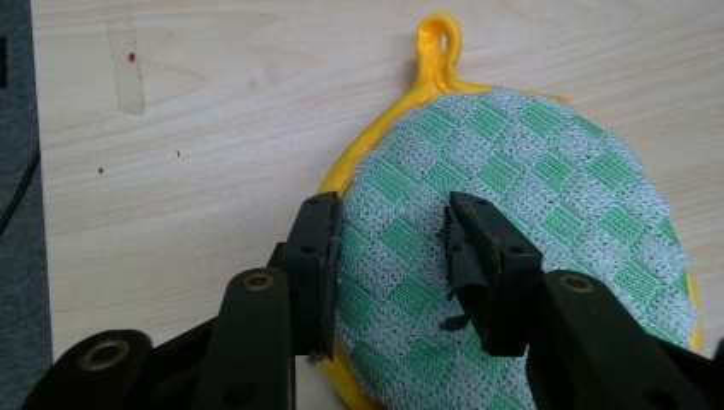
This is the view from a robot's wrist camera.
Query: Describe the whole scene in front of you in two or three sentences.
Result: My two black gripper fingers are positioned over a round, padded-looking fabric item with a green and whitish checked pattern, yellow edging and a yellow hanging loop. It lies on a pale wood-grain surface that has a few small dark marks and a strip of what looks like tape. At the left edge, past the side of the surface, there is a dark grey-blue area with a black cable.
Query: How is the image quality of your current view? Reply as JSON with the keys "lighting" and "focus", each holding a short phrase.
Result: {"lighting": "fairly even, with the black gripper in deep shade", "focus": "mostly clear, slightly soft"}
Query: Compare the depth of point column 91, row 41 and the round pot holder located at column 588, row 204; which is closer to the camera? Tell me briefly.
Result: Looks like the round pot holder located at column 588, row 204.
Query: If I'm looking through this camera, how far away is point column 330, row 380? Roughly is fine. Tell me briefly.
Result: The depth is 12 cm.
